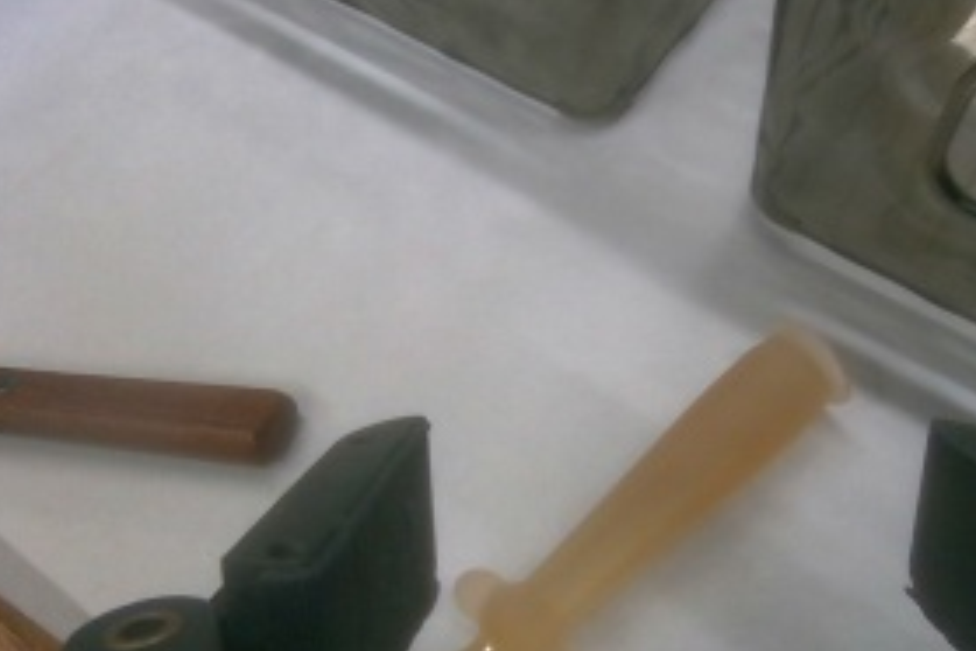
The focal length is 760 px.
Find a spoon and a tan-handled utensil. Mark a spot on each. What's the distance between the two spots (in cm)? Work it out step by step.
Spoon: pixel (781, 383), depth ≈ 14.8 cm
Tan-handled utensil: pixel (194, 421), depth ≈ 15.0 cm
Difference across the image ≈ 11.6 cm
Depth difference = 15.0 − 14.8 = 0.2 cm
Distance = √(difference across the image² + depth difference²) = √(11.6² + 0.2²) = 11.6 cm
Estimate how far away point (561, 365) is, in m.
0.161
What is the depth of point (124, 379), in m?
0.157
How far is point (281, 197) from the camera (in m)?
0.184
